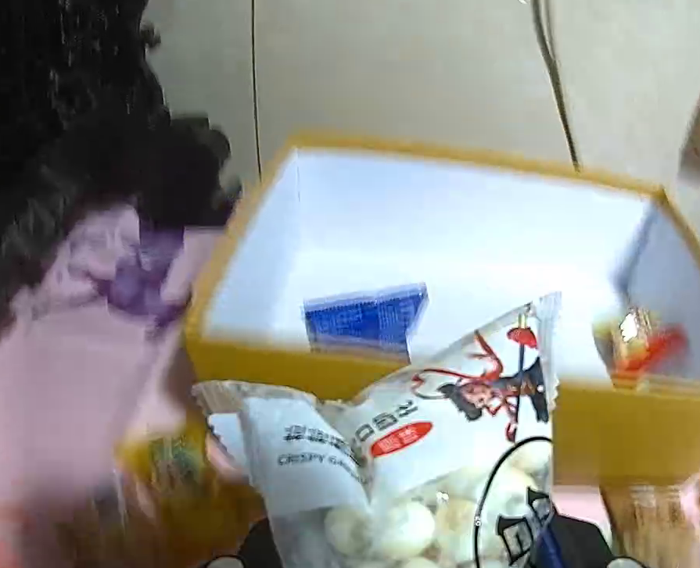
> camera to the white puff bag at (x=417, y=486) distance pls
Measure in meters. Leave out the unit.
0.08
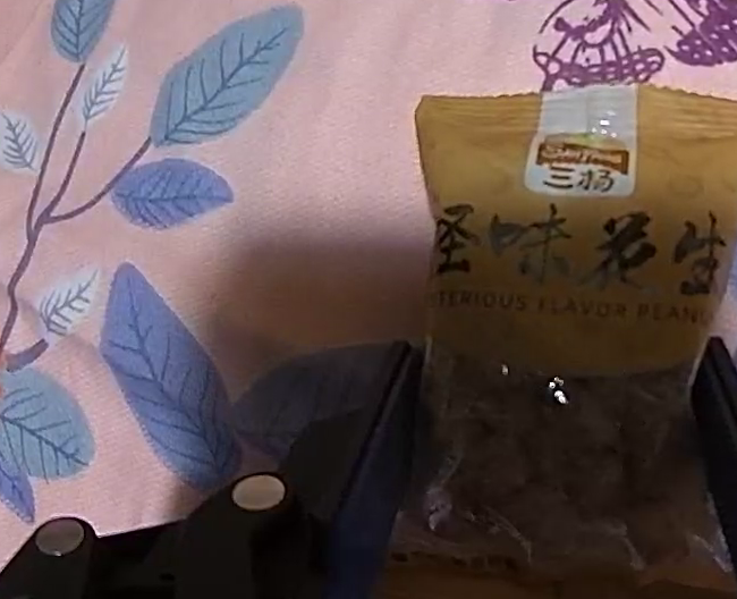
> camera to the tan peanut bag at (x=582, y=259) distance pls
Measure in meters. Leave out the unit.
0.10
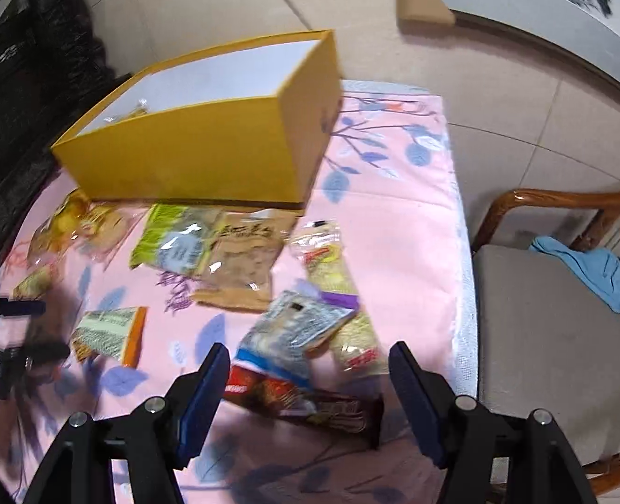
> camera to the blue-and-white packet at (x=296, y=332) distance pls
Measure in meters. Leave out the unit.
0.16
